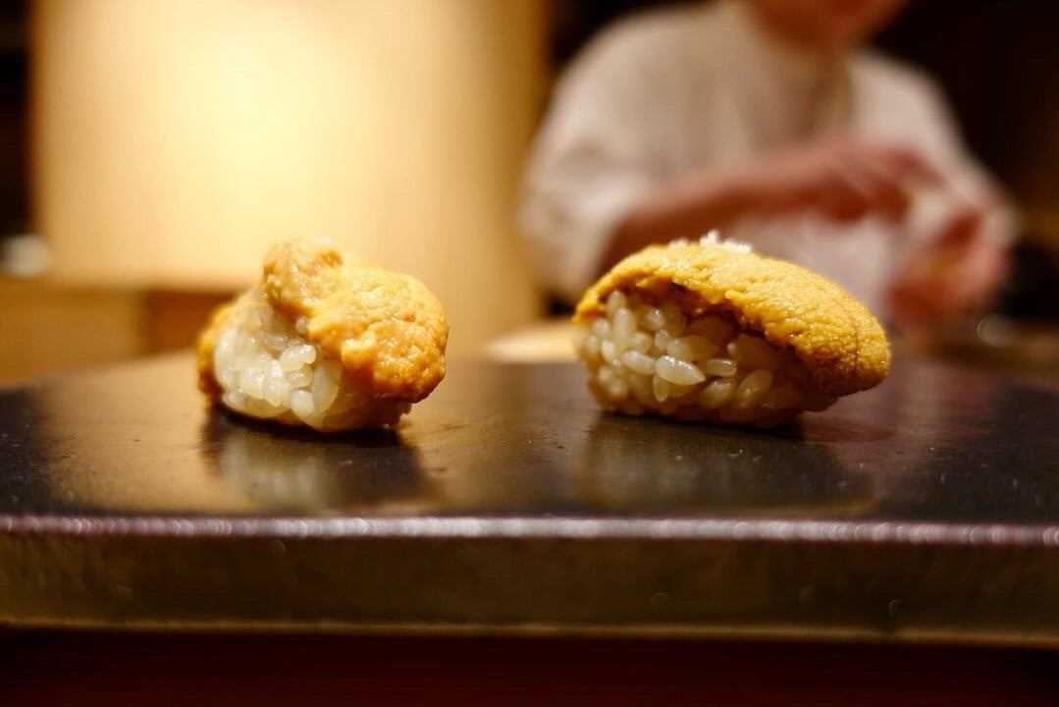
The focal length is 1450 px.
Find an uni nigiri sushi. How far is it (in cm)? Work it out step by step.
Position in the image: (722, 336)
Endpoints: (574, 323), (887, 349)
Size in the image = sqrt((887 - 574)^2 + (349 - 323)^2) = 314 px
Physical size: about 5.9 cm
Distance = focal length * physical size / size in the image = 1450 * 5.9 / 314 = 27.2 cm
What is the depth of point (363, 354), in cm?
24.8
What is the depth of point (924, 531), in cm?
20.7
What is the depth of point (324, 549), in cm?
20.7
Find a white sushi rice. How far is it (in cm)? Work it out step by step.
Position in the image: (691, 364)
Endpoints: (574, 339), (832, 399)
Size in the image = sqrt((832 - 574)^2 + (399 - 339)^2) = 265 px
Physical size: about 5.1 cm
Distance = focal length * physical size / size in the image = 1450 * 5.1 / 265 = 27.9 cm
